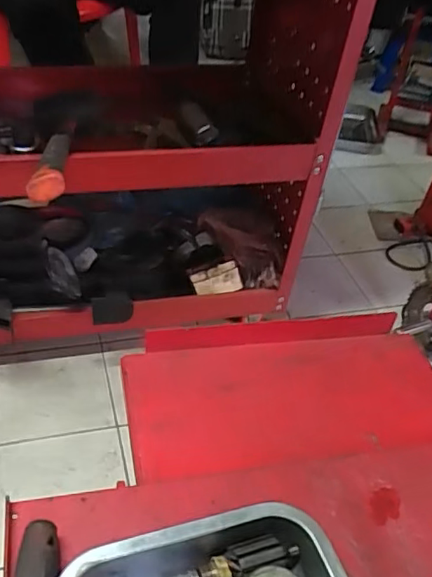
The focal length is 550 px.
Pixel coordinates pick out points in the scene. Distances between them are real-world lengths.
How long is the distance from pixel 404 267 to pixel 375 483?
917mm

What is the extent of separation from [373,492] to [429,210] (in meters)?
1.056

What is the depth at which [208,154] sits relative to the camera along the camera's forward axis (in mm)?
812

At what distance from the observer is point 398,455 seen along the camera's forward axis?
0.544 meters

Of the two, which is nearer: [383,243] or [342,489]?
[342,489]

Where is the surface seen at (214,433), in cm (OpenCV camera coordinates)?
(-0.1, 14.3, 53.8)

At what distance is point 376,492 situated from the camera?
1.666ft

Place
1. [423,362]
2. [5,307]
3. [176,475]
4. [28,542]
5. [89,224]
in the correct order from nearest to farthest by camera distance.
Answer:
[28,542] → [176,475] → [423,362] → [5,307] → [89,224]

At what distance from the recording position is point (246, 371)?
61.1 centimetres

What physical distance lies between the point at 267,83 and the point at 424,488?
709mm

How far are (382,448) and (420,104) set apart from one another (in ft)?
5.097

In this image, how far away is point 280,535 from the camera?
0.438m

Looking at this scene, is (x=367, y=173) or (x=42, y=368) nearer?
(x=42, y=368)

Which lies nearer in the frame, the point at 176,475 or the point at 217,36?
the point at 176,475

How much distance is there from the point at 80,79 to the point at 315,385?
0.710 meters

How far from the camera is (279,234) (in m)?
1.070

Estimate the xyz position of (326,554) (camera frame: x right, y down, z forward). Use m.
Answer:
(0.083, 0.200, 0.409)

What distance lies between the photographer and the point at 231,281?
1031mm

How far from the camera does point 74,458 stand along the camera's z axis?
0.864 meters

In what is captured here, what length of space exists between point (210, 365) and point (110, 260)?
57.0 cm

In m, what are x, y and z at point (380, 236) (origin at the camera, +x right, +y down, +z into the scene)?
(0.419, -0.131, 1.438)

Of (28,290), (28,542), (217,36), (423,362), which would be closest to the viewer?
(28,542)

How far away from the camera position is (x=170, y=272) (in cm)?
104.2
